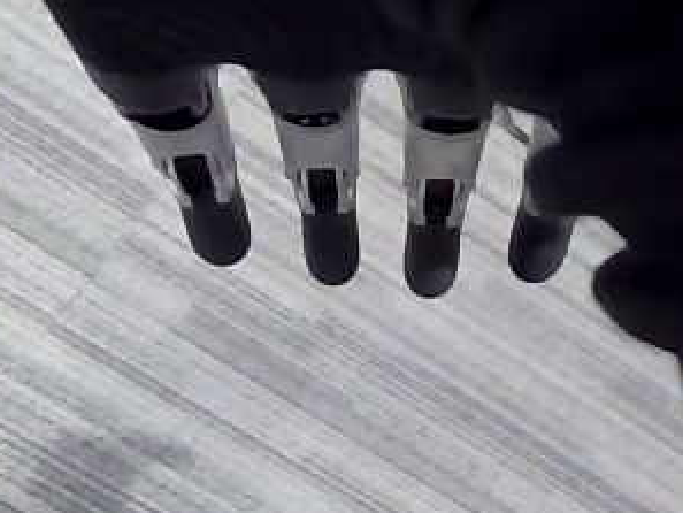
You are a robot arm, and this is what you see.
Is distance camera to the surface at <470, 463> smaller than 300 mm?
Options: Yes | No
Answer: No
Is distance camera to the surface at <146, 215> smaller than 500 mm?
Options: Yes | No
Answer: No
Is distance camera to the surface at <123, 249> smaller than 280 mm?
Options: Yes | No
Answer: No
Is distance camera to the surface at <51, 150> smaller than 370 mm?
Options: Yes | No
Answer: No
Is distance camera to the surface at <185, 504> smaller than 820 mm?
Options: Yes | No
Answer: Yes
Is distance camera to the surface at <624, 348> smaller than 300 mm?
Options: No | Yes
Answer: No
